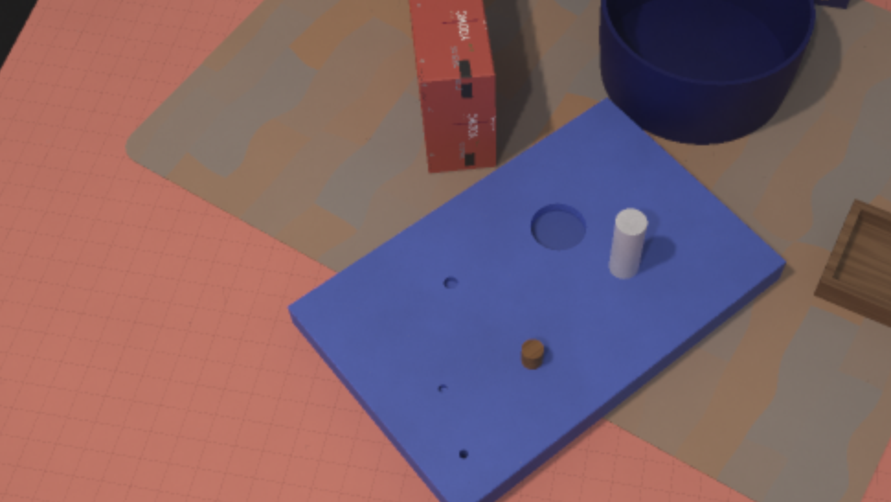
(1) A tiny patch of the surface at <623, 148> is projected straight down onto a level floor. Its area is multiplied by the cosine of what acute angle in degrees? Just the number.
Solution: 0
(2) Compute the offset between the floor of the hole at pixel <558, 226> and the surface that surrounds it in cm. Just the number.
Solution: 0.7
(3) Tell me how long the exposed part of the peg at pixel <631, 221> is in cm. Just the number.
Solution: 3.9
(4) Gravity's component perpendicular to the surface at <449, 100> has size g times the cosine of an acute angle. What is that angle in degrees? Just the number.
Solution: 90
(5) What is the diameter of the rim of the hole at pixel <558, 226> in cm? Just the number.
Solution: 2.8
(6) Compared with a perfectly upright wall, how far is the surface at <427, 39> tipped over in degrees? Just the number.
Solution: 90
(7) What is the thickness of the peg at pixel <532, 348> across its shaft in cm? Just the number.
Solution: 1.0
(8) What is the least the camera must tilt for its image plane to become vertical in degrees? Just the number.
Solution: 58
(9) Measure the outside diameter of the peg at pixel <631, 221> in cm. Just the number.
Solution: 1.4
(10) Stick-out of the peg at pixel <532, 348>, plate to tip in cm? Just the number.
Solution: 1.1
